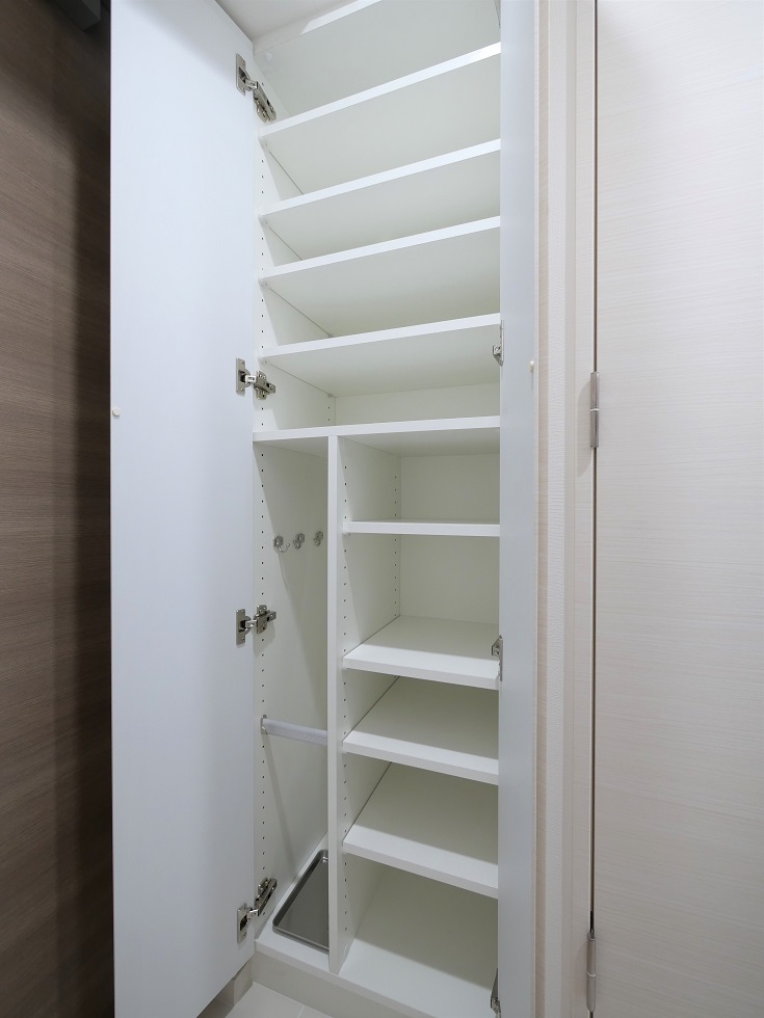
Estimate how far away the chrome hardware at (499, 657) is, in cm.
67.1
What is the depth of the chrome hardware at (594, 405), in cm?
59.7
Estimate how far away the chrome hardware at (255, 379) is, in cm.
83.0
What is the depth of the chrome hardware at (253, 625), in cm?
83.4
